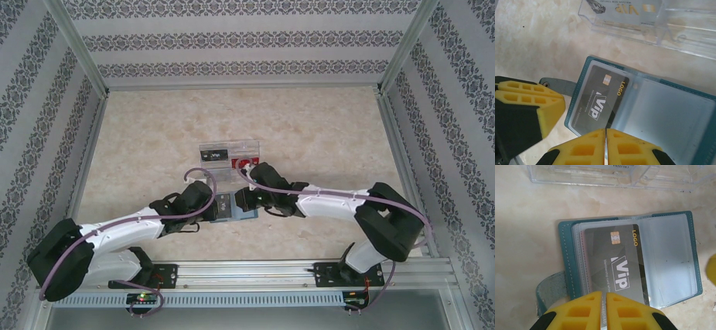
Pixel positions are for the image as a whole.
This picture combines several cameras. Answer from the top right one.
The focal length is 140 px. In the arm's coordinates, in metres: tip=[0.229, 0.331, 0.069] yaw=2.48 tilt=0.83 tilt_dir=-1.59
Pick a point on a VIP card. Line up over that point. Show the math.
VIP card: pixel (616, 9)
Spot straight below the gripper: (633, 127)
Error right in the picture ≈ -0.006 m
Error up in the picture ≈ 0.121 m
Picture right, in the arm's axes = (cos(yaw), sin(yaw)) = (cos(2.48), sin(2.48)) = (-0.789, 0.614)
Picture up, in the arm's axes = (-sin(yaw), cos(yaw)) = (-0.614, -0.789)
Move = error right × picture right + error up × picture up = -0.006 × (-0.789, 0.614) + 0.121 × (-0.614, -0.789) = (-0.070, -0.099) m
New position = tip + move = (0.229, 0.331) + (-0.070, -0.099) = (0.159, 0.232) m
Length of the move = √((-0.070)² + (-0.099)²) = 0.121 m
Lined up already (within 0.02 m)? 0.121 ≥ 0.02, so no
